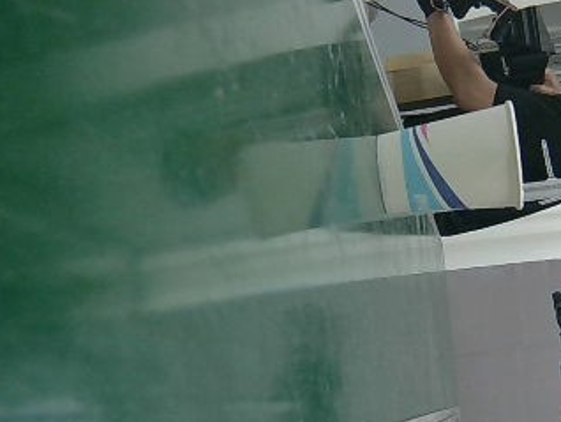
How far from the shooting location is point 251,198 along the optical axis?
0.217m

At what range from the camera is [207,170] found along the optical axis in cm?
18.4

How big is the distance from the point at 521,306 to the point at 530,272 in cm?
6.9

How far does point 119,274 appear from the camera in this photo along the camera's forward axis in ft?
0.429

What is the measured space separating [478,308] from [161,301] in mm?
1545

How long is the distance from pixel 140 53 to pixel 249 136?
73 mm

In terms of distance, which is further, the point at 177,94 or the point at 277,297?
the point at 277,297

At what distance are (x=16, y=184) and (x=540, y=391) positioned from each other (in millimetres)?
1588

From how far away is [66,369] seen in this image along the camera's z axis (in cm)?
11.1

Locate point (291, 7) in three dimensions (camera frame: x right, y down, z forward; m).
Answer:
(0.004, -0.073, 0.304)

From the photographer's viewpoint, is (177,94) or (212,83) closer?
(177,94)

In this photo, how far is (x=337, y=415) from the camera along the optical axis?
0.298 metres

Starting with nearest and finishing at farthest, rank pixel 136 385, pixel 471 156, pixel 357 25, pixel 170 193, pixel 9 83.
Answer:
pixel 9 83 < pixel 136 385 < pixel 170 193 < pixel 357 25 < pixel 471 156

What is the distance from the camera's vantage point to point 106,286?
0.126 m

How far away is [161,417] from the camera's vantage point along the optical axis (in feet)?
0.459

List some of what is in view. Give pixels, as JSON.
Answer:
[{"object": "cup", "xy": [452, 168]}]

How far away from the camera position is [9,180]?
10.5 cm

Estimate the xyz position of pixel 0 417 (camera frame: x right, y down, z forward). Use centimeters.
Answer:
(-3.3, 2.5, 9.6)
